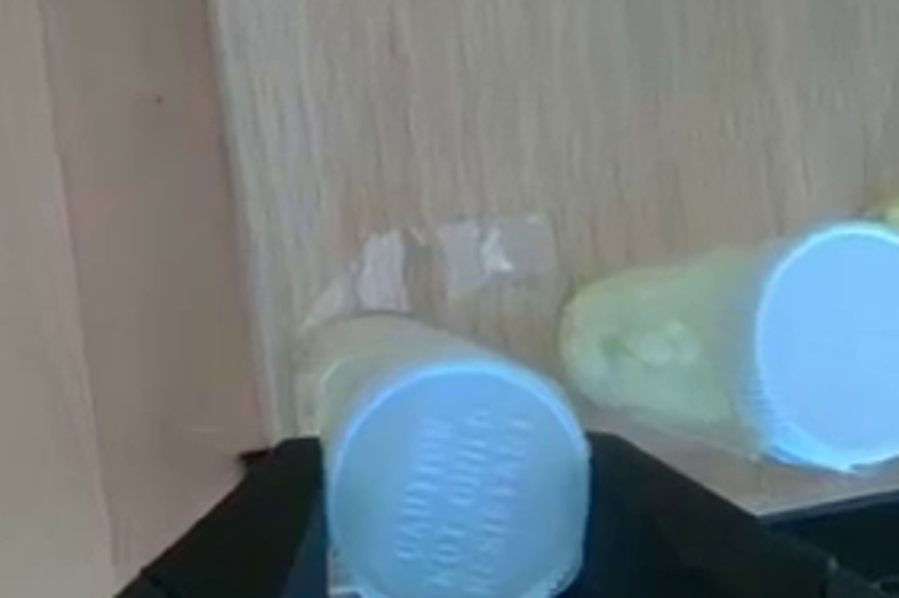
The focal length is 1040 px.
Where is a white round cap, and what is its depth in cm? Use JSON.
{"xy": [862, 337], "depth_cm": 11.3}
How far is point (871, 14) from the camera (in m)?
0.18
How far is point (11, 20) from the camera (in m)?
0.30
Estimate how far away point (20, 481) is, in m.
0.30
